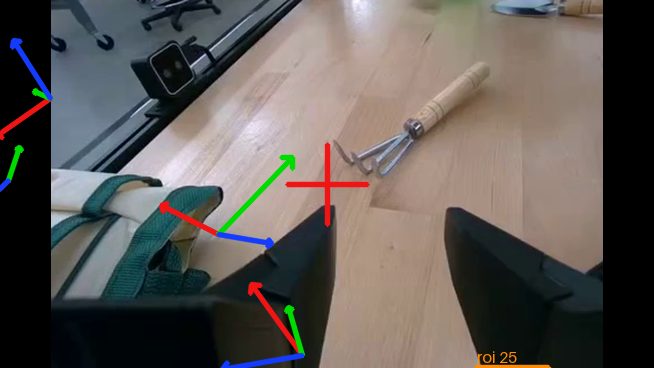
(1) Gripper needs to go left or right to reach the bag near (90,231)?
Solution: Left.
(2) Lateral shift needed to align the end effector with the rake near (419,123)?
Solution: Right 3.3 centimetres.
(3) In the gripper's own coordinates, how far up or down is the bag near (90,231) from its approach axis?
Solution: Down 4.2 centimetres.
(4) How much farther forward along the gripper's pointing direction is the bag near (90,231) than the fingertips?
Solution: About 6.3 centimetres.
